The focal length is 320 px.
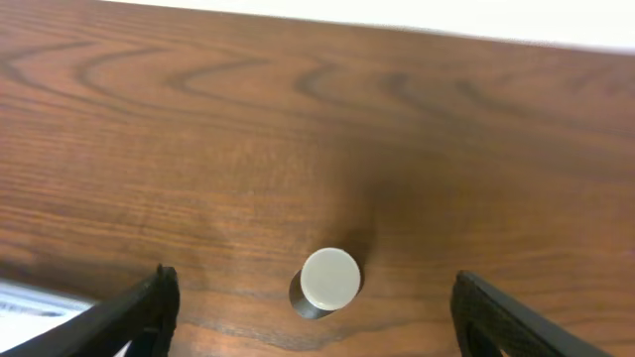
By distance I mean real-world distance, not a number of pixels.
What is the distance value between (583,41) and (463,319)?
40.1cm

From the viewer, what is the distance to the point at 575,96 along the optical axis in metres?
0.33

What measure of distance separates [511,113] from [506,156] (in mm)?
49

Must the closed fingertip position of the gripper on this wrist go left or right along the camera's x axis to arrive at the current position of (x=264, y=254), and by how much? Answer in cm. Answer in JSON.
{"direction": "left", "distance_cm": 4.2}

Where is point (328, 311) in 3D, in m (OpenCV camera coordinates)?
(0.007, 0.069, 0.164)

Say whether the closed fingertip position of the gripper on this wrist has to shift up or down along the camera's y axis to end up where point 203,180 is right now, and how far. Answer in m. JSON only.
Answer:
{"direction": "up", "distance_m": 0.031}

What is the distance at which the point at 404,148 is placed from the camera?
308 mm

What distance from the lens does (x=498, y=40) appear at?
35.5cm

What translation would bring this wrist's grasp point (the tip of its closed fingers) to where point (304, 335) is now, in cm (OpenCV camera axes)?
(-0.8, 8.8, 15.4)

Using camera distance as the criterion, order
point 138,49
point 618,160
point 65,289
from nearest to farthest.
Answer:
point 65,289
point 618,160
point 138,49

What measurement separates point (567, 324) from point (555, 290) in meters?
0.03

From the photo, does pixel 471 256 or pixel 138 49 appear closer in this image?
pixel 471 256

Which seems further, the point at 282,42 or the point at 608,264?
the point at 282,42

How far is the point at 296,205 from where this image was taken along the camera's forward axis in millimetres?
288

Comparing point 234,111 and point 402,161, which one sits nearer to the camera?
point 402,161

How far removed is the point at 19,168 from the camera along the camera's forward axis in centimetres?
30.5

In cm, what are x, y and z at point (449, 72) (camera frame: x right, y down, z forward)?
(14.3, -11.1, 33.9)

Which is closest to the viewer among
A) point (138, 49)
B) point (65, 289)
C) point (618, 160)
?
point (65, 289)

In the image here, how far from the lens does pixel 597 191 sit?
0.29 metres

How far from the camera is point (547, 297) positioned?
25.6 centimetres

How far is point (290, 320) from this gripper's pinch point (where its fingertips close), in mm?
178

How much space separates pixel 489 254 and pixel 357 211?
0.380 feet

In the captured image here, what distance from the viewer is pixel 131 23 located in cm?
37.0

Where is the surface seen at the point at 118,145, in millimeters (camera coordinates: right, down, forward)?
(-192, -31, 313)

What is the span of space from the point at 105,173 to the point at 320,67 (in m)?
0.24

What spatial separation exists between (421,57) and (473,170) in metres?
0.14

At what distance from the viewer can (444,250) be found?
27.2 centimetres
